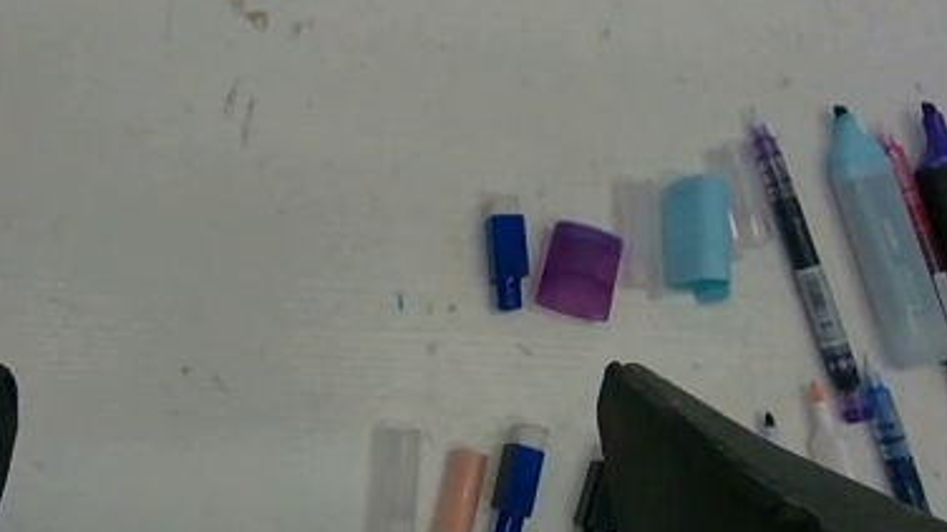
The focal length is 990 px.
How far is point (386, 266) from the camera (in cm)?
35.0
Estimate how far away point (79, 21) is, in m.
0.358
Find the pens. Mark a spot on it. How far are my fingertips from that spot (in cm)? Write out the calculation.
Where the fingertips would meet: pixel (321, 384), depth ≈ 14.8 cm
Pens: pixel (890, 278), depth ≈ 35.9 cm
Forward = object depth - fingertip depth = 35.9 - 14.8 = 21.1 cm
Right of the fingertips ≈ 19.7 cm
Down from the fingertips ≈ -0.4 cm
Straight-line distance = √(forward² + right² + down²) = √(21.1² + 19.7² + (-0.4)²) = 28.9 cm
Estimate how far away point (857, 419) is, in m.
0.353
